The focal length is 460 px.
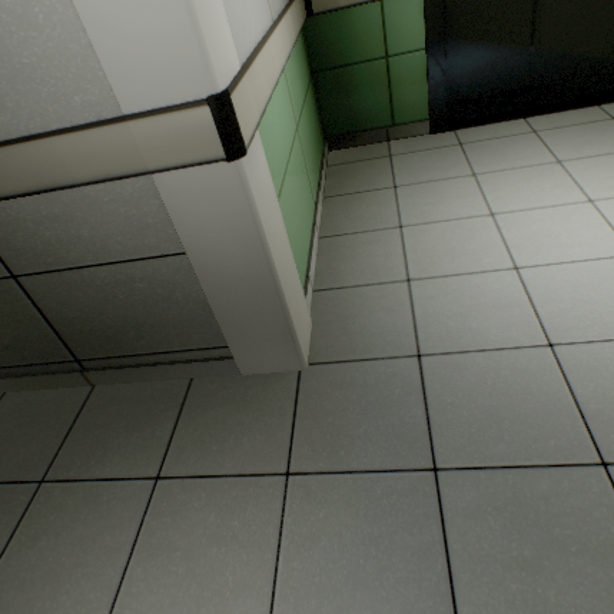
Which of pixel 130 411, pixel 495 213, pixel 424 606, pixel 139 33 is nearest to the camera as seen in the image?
pixel 139 33

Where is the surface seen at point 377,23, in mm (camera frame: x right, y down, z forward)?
(480, -1951, 3074)

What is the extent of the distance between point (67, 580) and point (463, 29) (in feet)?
12.4

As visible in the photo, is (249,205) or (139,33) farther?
(249,205)

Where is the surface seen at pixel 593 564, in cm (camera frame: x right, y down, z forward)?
(76, 68, 125)

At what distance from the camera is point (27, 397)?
7.27 feet

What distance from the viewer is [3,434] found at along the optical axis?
2064 mm

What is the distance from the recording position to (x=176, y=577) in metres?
1.45

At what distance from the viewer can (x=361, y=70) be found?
3.28 metres

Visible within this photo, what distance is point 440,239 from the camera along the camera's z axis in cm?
247

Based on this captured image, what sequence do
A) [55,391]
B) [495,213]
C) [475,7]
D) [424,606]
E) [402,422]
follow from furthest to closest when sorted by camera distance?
[475,7] > [495,213] > [55,391] > [402,422] > [424,606]

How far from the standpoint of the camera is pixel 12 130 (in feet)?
4.52

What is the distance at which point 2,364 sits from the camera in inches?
85.0

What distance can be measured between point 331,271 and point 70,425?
1436 millimetres

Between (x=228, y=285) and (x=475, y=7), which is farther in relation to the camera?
(x=475, y=7)

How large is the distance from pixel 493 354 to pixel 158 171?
1408 millimetres

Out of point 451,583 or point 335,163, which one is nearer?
point 451,583

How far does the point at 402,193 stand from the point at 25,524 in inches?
101

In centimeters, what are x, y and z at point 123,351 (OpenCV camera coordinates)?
(-81, 19, 202)

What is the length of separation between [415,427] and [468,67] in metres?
2.86

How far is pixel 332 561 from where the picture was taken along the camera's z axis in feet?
4.55

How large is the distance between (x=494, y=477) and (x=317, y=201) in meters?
1.93

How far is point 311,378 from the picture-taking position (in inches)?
76.0
